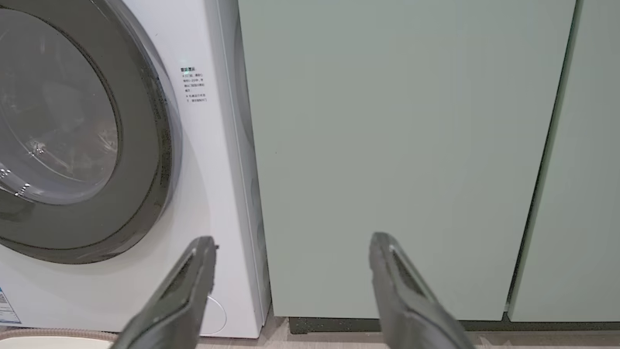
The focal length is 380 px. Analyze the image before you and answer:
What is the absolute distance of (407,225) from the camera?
0.625 meters

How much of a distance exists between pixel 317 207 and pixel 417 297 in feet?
1.749

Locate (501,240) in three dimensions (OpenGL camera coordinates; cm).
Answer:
(31.2, -11.0, -62.9)

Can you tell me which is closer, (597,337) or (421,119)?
(421,119)

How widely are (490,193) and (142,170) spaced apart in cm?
53.4

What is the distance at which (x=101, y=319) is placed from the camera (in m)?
0.760

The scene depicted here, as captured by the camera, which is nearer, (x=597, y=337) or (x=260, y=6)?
(x=260, y=6)

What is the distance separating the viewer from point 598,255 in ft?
2.075

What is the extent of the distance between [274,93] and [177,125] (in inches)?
6.18

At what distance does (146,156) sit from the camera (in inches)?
21.65

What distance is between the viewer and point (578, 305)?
67.6 centimetres

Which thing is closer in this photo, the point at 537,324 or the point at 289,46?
the point at 289,46

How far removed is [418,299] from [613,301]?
79.9cm

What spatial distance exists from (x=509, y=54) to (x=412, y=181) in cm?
21.5

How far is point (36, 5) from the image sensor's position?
19.53 inches

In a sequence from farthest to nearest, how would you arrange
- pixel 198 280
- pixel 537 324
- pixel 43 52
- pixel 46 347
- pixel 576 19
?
1. pixel 537 324
2. pixel 46 347
3. pixel 43 52
4. pixel 576 19
5. pixel 198 280

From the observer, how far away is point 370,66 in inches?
20.65

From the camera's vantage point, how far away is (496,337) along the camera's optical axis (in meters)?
0.770

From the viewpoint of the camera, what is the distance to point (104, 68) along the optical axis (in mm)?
518

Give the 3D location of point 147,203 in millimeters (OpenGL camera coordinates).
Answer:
(-253, -47, -577)

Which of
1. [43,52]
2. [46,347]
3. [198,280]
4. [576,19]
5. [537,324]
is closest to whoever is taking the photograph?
[198,280]

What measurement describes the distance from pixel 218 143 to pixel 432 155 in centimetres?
32.2

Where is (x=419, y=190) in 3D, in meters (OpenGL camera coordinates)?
(0.170, -0.026, -0.598)
